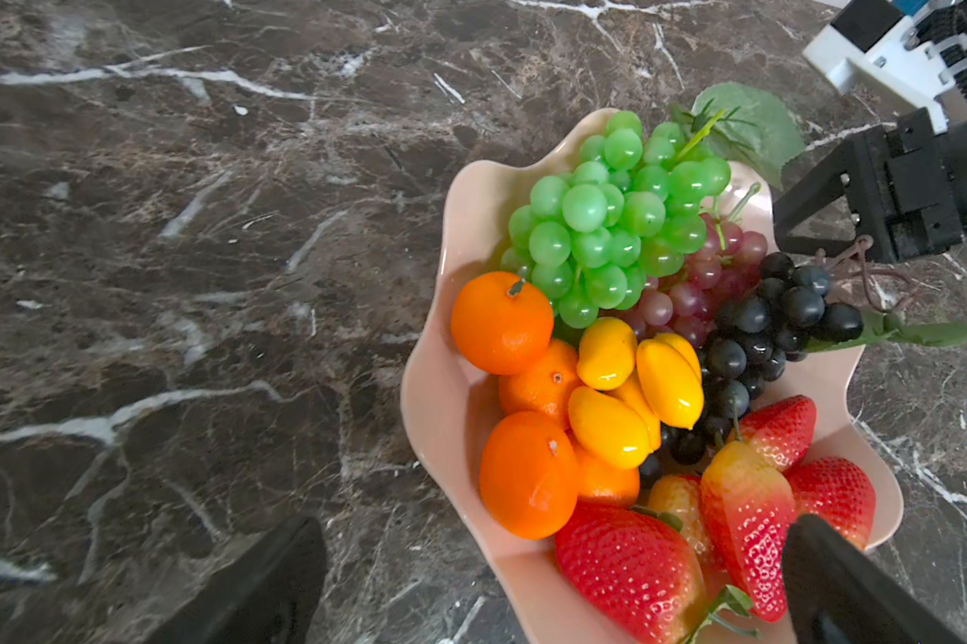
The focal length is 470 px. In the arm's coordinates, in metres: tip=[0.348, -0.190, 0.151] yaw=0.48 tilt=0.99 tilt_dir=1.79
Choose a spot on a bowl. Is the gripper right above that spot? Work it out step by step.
Bowl: at (449, 392)
Going straight down, the gripper lands at: (433, 541)
Offset right in the image ≈ -0.005 m (measured in the arm's xy plane; from this camera angle, the point appears right of the landing spot)
Offset up in the image ≈ 0.053 m
Image right, in the arm's axes = (cos(yaw), sin(yaw)) = (cos(0.48), sin(0.48)) = (0.887, 0.462)
Image up, in the arm's axes = (-sin(yaw), cos(yaw)) = (-0.462, 0.887)
Move = offset right × image right + offset up × image up = -0.005 × (0.887, 0.462) + 0.053 × (-0.462, 0.887) = (-0.029, 0.045) m
Goal = tip + move = (0.348, -0.190) + (-0.029, 0.045) = (0.319, -0.145) m
Length of the move = √((-0.029)² + 0.045²) = 0.054 m
Lined up (within 0.02 m)? 0.054 ≥ 0.02, so no
